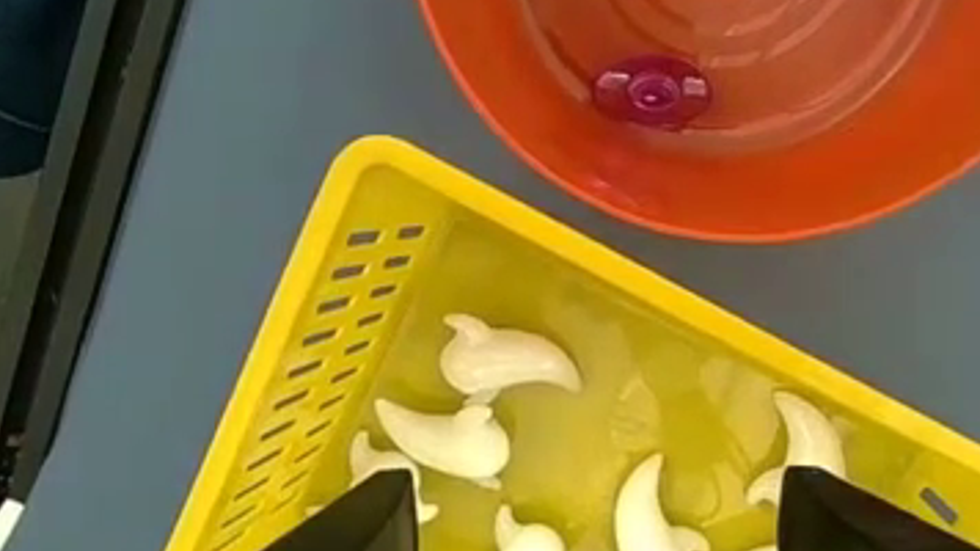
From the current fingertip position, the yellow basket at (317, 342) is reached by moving five centimetres left, zero centimetres up and six centimetres forward.
